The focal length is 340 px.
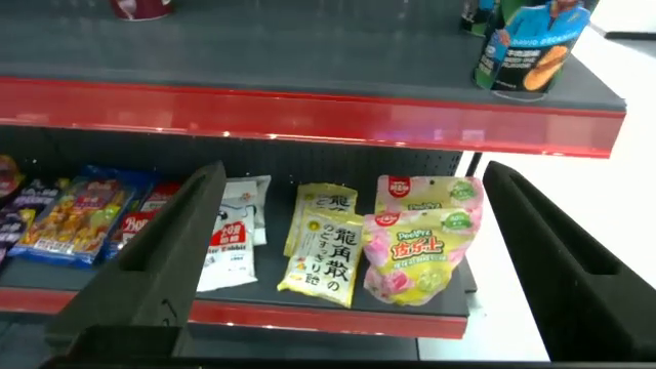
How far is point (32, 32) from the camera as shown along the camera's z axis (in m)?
0.37

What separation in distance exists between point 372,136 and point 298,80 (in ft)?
0.26

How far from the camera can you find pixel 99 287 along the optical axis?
2.83 inches

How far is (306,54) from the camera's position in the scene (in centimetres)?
33.3

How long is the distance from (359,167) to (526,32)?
502 mm

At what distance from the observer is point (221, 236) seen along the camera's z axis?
2.069 feet

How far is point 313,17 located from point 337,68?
0.505ft

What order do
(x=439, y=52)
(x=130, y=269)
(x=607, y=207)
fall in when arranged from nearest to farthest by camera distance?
(x=130, y=269), (x=439, y=52), (x=607, y=207)

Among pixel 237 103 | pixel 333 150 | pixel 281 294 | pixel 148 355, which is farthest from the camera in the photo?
pixel 333 150

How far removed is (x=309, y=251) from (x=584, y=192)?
159.6 centimetres

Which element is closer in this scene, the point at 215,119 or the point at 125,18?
the point at 215,119

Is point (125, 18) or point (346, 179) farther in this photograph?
point (346, 179)

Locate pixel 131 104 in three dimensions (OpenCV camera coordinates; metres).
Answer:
(-0.169, -0.071, 0.285)

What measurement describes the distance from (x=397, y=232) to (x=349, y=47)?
0.897 feet

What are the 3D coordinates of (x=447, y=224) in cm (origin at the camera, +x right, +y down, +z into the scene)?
(17.3, 5.6, 49.1)

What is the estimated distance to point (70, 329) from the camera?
0.06m

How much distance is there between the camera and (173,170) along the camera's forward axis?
77.5 centimetres

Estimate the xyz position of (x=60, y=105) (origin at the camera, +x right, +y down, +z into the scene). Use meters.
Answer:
(-0.233, -0.071, 0.289)

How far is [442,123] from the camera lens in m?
0.28

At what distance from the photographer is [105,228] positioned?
0.65 m

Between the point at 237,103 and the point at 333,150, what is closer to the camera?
the point at 237,103

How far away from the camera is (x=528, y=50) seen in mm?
253

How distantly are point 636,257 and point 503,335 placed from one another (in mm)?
743
